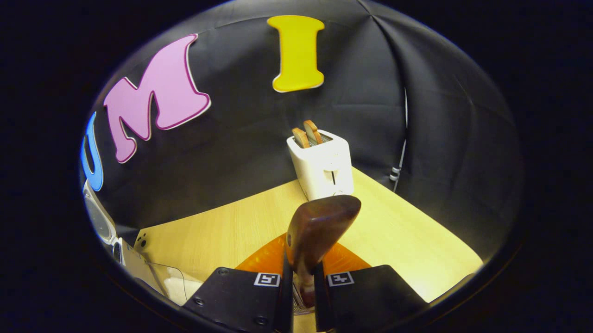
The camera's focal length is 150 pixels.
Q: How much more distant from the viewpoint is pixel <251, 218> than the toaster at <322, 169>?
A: Roughly 8.3 centimeters farther from the camera.
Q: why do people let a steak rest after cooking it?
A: resting helps the meat hold on to its juices when you cut it.
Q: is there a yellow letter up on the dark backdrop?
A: yes, there's a yellow letter near the top.
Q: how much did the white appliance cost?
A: can't tell from a photo
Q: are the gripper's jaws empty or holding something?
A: holding something brown
